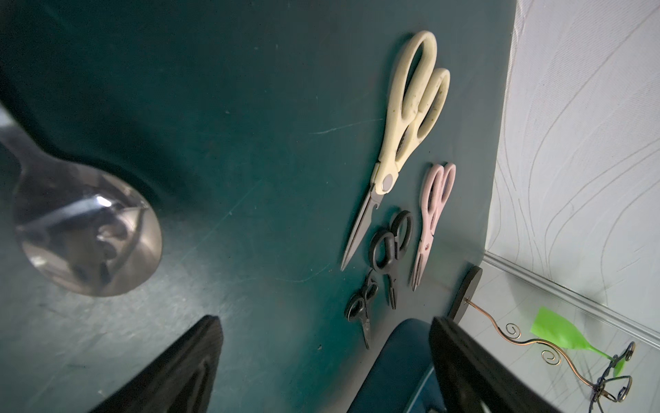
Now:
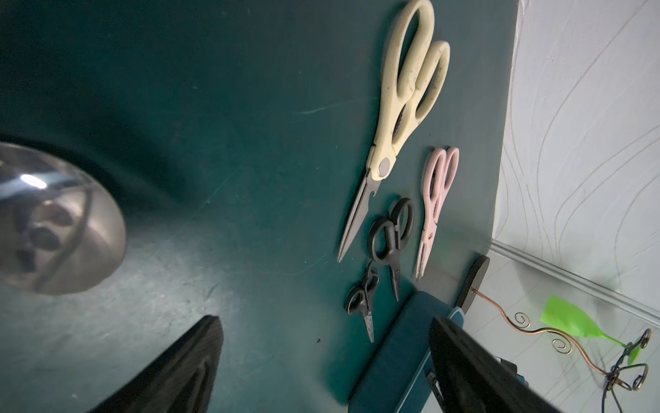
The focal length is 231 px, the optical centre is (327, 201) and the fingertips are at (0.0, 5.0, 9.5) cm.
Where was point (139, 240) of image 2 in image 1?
[169, 247]
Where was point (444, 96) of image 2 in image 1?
[443, 118]
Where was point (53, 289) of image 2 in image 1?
[105, 293]
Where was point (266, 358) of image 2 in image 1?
[270, 362]
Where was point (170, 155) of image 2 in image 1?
[201, 172]
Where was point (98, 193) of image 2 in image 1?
[148, 211]
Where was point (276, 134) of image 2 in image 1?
[293, 152]
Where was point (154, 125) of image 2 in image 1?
[190, 146]
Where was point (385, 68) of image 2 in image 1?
[392, 93]
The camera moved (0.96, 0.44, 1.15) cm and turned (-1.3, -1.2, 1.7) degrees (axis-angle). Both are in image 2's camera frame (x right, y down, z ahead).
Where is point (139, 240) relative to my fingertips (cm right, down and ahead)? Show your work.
In image 1: (169, 247)
Lens distortion: small
Without the rotation = (169, 247) rotated by (1.3, 1.2, -1.7) degrees = (178, 245)
Parallax in x = 178 - 139 = 39 px
Pixels from centre = 178 - 327 = -149 px
Depth = (focal length * move right - pixels from centre * move ahead) / parallax = (231 * 0.96 - (-149) * 1.15) / 39 = (221.76 - (-171.35)) / 39 = 393.11 / 39 = 10.1 cm
Right of the camera = (x - centre x) * depth / focal length = (139 - 327) * 10.1 / 231 = -8.2 cm
Down from the camera = (y - centre y) * depth / focal length = (240 - 201) * 10.1 / 231 = 1.7 cm
Offset = (right, down, depth) - fingertips = (-8.2, 1.7, 10.1) - (0.0, 5.0, 9.5) = (-8.2, -3.3, 0.6) cm
Would closing now pinch that exact spot? no
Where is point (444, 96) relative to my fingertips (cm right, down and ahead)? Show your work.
In image 1: (443, 118)
Lens distortion: small, but non-square pixels can throw off triangulation
Depth ~ 23.8 cm
Right of the camera ~ 12.1 cm
Down from the camera ~ -10.1 cm
Offset = (right, down, depth) - fingertips = (12.1, -10.1, 23.8) - (0.0, 5.0, 9.5) = (12.1, -15.1, 14.3) cm
Would closing now pinch that exact spot? no
